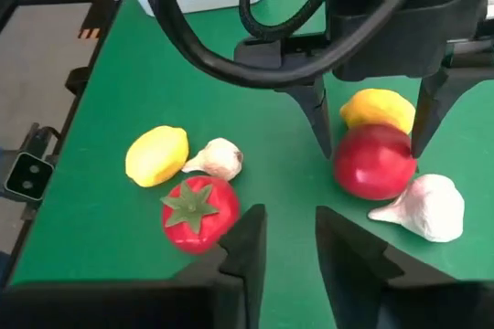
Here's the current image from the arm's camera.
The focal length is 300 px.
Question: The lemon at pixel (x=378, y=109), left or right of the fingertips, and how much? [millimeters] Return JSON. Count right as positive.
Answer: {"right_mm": 94}

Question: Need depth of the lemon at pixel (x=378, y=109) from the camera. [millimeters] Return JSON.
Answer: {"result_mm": 275}

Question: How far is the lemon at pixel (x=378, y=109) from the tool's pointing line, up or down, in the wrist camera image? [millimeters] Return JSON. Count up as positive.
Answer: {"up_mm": 9}

